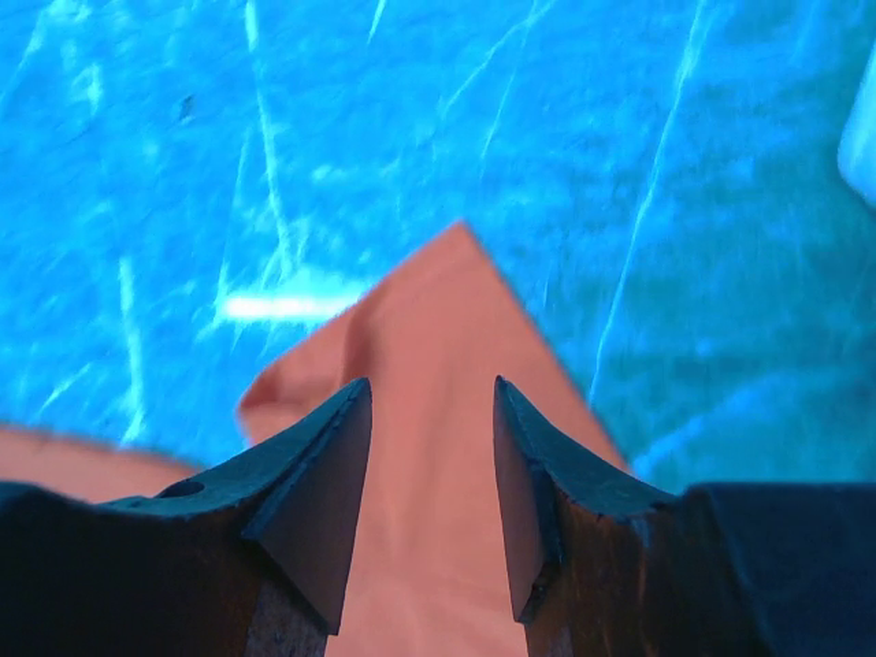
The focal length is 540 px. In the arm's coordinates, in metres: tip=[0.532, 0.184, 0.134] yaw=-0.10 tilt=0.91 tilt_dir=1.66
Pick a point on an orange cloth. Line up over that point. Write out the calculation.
Orange cloth: pixel (442, 327)
Where the gripper would land: (492, 367)
Gap right in the picture ≈ -0.024 m
Gap up in the picture ≈ 0.020 m
Picture right, in the arm's axes = (cos(yaw), sin(yaw)) = (cos(-0.10), sin(-0.10)) = (0.995, -0.100)
Picture up, in the arm's axes = (-sin(yaw), cos(yaw)) = (0.100, 0.995)
Move = gap right · picture right + gap up · picture up = -0.024 · (0.995, -0.100) + 0.020 · (0.100, 0.995) = (-0.022, 0.022) m
Target = tip + move = (0.532, 0.184) + (-0.022, 0.022) = (0.510, 0.206) m
Distance to move = √((-0.022)² + 0.022²) = 0.031 m
Lined up before the move (within 0.02 m)? 0.031 ≥ 0.02, so no
